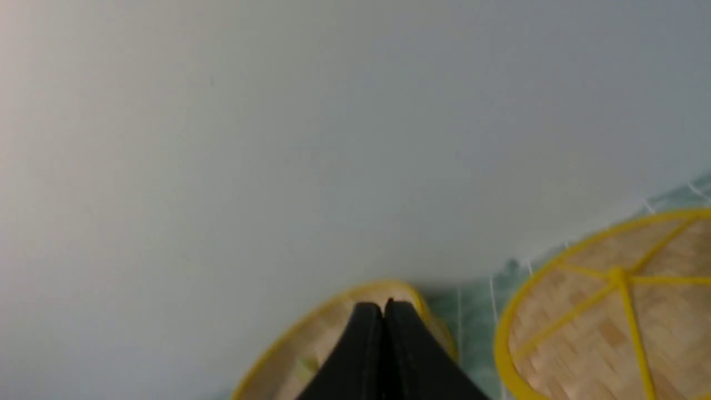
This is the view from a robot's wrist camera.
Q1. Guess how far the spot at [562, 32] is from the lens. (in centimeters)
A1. 48.8

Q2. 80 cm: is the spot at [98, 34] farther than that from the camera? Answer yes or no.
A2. no

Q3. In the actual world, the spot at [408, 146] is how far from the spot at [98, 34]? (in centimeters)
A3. 35.2

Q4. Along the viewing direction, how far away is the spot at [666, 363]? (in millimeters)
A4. 352

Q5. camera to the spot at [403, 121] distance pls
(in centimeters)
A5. 55.0

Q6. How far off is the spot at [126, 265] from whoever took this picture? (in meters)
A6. 0.695

